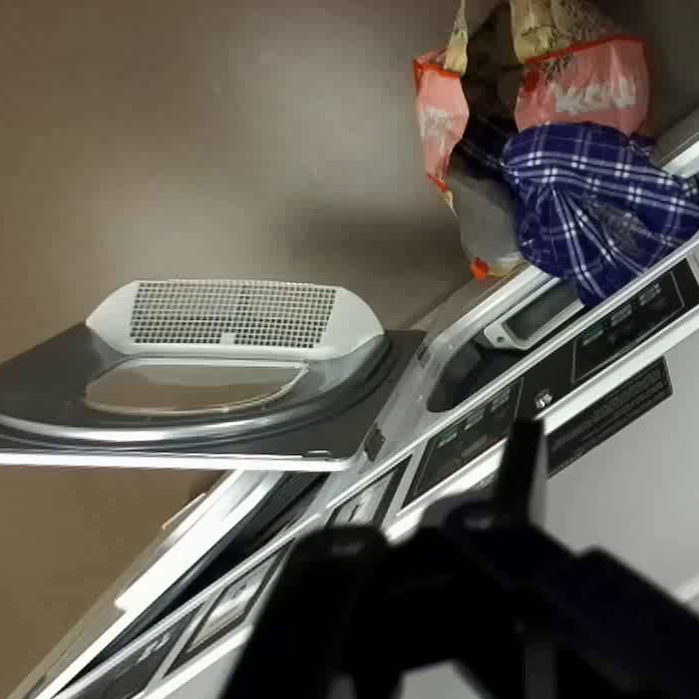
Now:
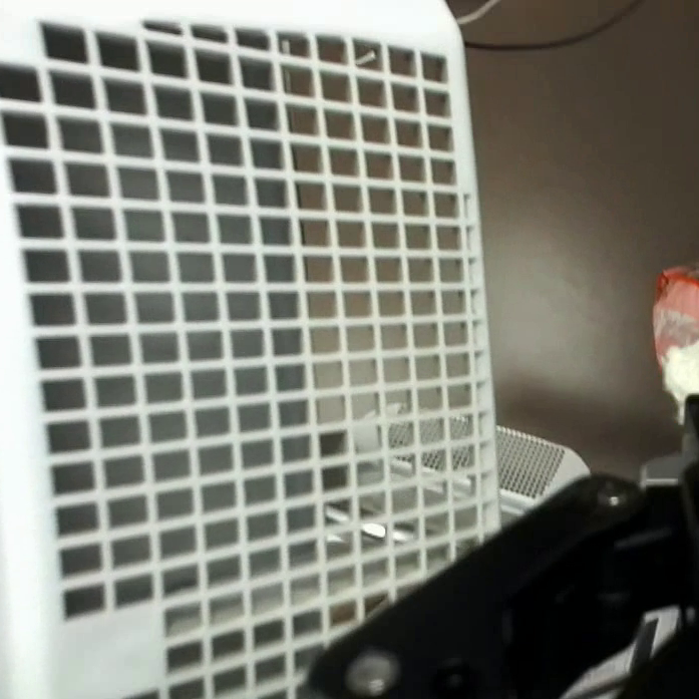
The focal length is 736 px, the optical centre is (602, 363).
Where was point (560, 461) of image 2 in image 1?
[332, 303]
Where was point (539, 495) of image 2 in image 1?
[314, 345]
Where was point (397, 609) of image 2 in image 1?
on the gripper
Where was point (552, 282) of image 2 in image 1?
[297, 95]
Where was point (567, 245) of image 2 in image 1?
[299, 46]
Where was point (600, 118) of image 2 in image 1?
out of view
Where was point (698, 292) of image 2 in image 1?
[442, 81]
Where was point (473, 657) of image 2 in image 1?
on the gripper
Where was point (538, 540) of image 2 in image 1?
on the gripper
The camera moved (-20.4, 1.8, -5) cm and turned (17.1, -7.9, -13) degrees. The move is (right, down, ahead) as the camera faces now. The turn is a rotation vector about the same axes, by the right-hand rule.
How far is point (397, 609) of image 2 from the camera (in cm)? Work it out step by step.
Match in image 1: it moves with the camera, so can't triangulate
Depth ≈ 9.6 cm
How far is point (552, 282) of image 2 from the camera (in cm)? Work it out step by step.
Match in image 1: (297, 95)
Lens distortion: small
Without the rotation = (297, 95) rotated by (-17.1, 7.9, 13) degrees = (463, 287)
Disparity in x = 463 - 552 = -89 px
Pixels from centre = 463 - 602 = -139 px
Depth = (focal length · move right - pixels from centre · move ahead) / disparity = (736 · (-20.4) - (-139) · (-5)) / (-89) = (-15014.4 - 695) / (-89) = -15709.4 / (-89) = 176.5 cm
